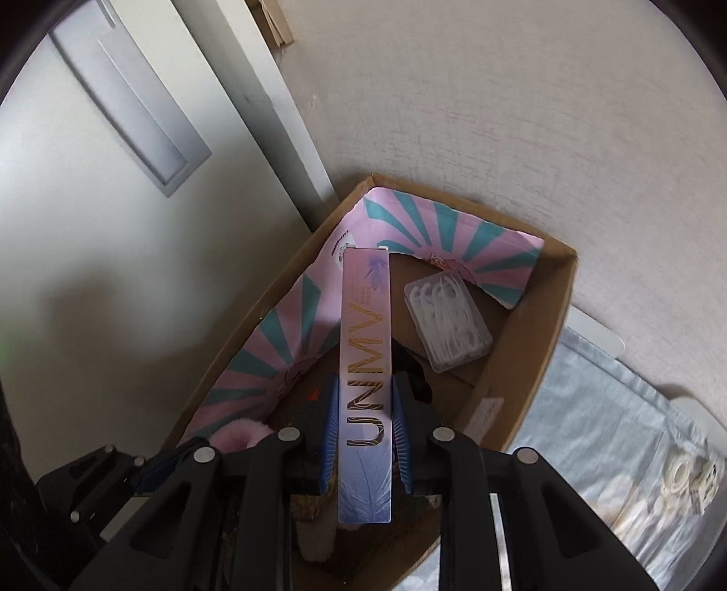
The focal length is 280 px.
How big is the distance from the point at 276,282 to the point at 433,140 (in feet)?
0.47

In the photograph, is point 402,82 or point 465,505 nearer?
point 465,505

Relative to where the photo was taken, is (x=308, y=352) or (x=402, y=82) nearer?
(x=402, y=82)

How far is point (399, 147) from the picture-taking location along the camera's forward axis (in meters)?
0.18

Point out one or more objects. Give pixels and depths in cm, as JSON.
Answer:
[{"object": "carton", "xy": [365, 363], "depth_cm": 11.4}]

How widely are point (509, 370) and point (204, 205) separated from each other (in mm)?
244

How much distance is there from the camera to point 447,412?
20.8 centimetres

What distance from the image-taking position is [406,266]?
0.26 meters

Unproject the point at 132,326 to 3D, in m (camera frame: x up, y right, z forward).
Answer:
(-0.014, -0.181, 0.164)

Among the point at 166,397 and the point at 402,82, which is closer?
the point at 402,82

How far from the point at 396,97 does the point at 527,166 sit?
0.09 meters

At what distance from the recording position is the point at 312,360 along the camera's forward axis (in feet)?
0.77

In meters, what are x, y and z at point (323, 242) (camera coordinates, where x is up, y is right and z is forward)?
(0.047, -0.028, 0.194)

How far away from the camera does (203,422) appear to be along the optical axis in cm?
16.6

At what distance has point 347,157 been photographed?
0.22 m

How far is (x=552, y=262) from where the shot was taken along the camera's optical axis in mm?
155

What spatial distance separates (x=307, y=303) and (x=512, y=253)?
0.15 metres

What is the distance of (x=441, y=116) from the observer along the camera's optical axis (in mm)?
136
